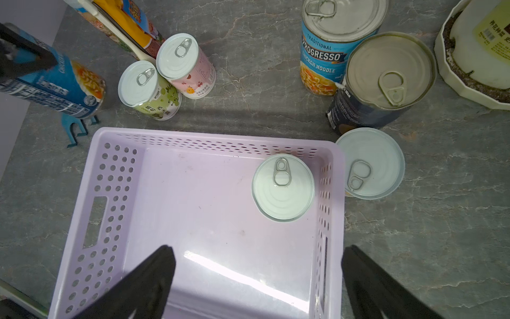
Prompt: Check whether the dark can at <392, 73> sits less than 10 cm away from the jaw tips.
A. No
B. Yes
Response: A. No

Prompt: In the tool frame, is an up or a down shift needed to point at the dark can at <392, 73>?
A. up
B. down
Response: A. up

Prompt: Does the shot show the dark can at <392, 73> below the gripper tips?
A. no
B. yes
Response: A. no

